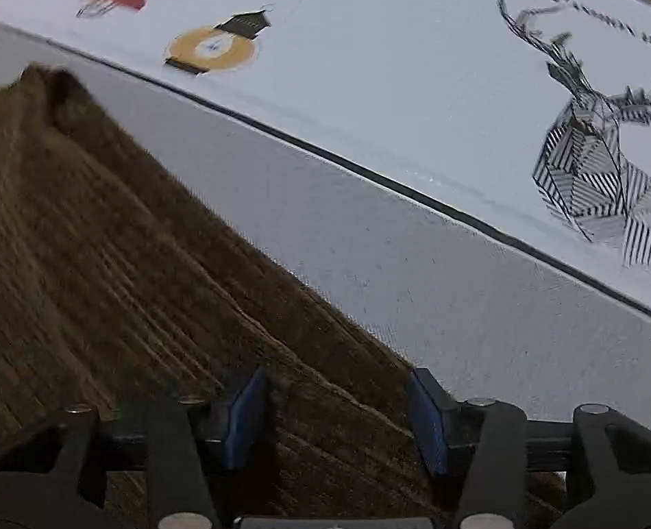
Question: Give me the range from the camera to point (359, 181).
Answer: I'd estimate 0.247m.

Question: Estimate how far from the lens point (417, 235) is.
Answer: Roughly 0.229m.

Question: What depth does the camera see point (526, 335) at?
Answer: Roughly 0.201m from the viewpoint.

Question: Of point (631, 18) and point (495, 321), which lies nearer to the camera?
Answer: Point (495, 321) is the nearer one.

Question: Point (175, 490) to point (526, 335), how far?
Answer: I'd say 0.171m.

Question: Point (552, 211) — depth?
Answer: Estimated at 0.234m.

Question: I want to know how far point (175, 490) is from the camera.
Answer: Somewhere near 0.065m.

